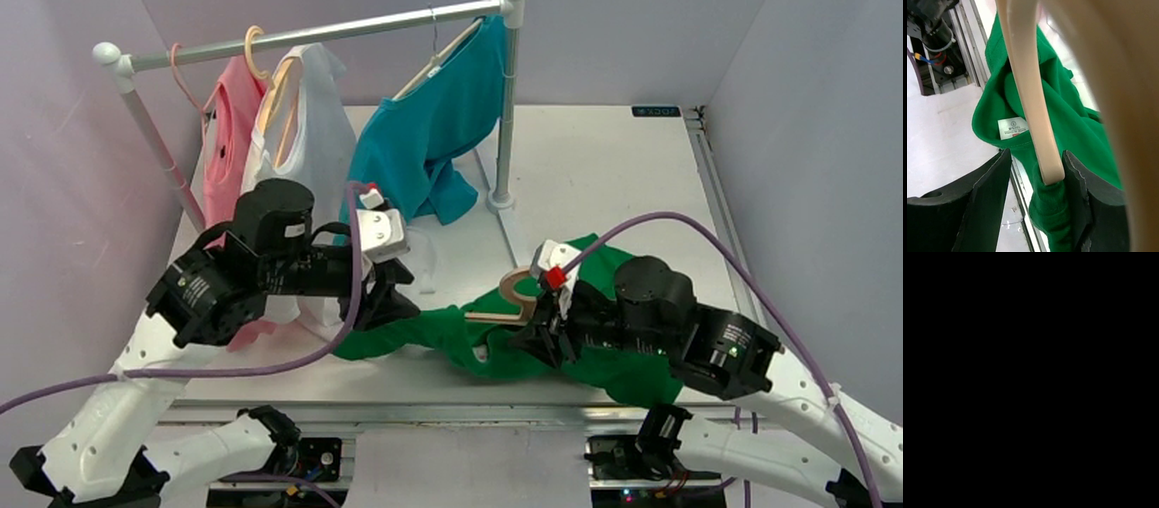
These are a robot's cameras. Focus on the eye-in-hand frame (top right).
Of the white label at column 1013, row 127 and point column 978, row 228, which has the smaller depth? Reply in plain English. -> Point column 978, row 228 is in front.
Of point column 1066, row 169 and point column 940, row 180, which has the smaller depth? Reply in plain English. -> Point column 1066, row 169 is in front.
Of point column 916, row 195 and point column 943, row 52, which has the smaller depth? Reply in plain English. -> Point column 916, row 195 is in front.
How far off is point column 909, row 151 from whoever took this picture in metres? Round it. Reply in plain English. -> 0.44 m from the camera.
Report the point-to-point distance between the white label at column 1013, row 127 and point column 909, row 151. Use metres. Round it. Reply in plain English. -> About 0.34 m, straight-line.
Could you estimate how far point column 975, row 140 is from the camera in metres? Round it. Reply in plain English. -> Maybe 0.43 m.
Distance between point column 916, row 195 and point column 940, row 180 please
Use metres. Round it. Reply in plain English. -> 0.05 m
